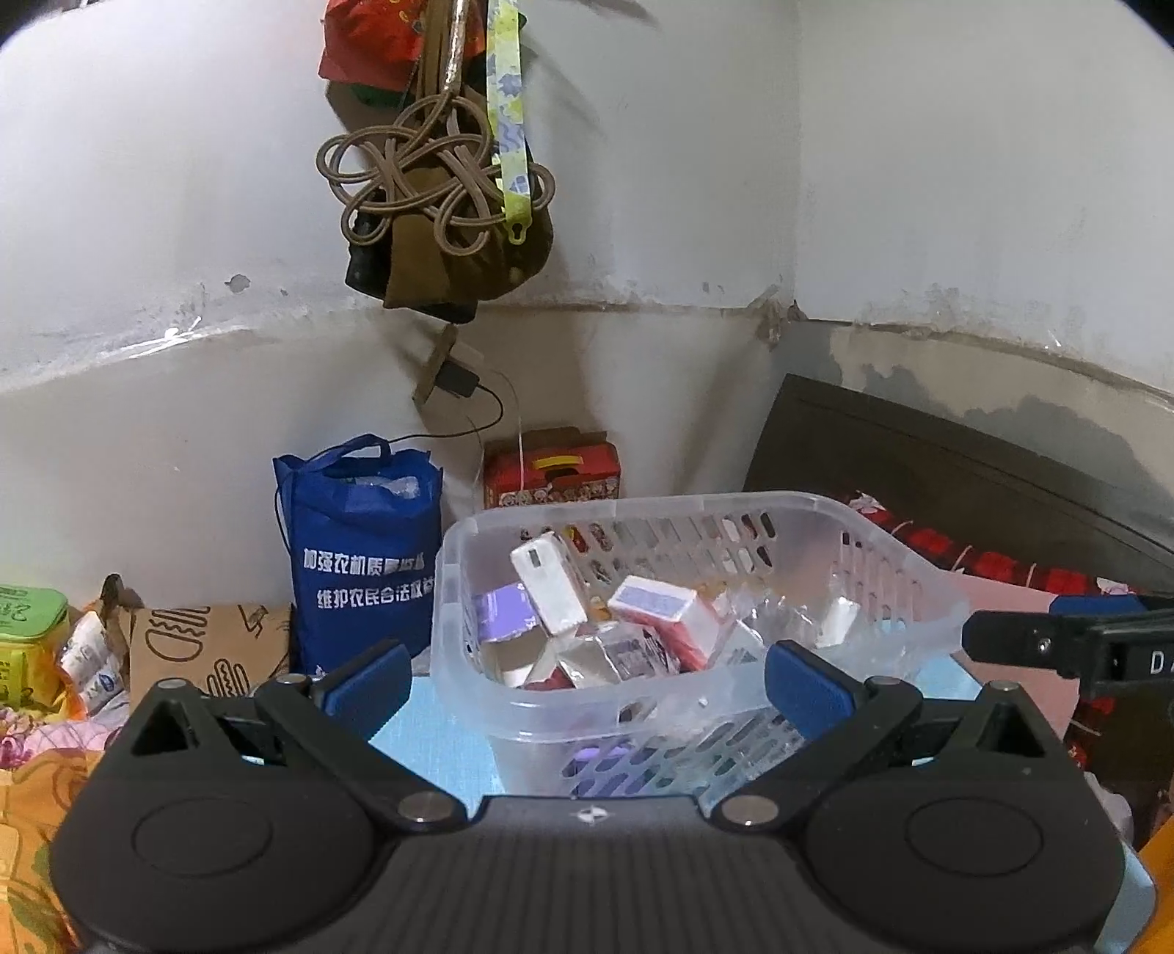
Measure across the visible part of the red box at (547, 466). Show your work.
Real size ≈ 27.1 cm
Endpoints: (484, 471), (619, 461)
Apparent size = √((619 - 484)² + (471 - 461)²) = 135 px
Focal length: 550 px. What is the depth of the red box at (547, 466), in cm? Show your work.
Distance = focal length × real size / apparent size = 550 × 27.1 / 135 = 110.4 cm
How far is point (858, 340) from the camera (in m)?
1.087
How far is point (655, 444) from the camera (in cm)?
117.2
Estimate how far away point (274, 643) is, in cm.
79.0
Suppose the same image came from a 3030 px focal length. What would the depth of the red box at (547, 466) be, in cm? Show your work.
Distance = focal length × real size / apparent size = 3030 × 27.1 / 135 = 608.2 cm
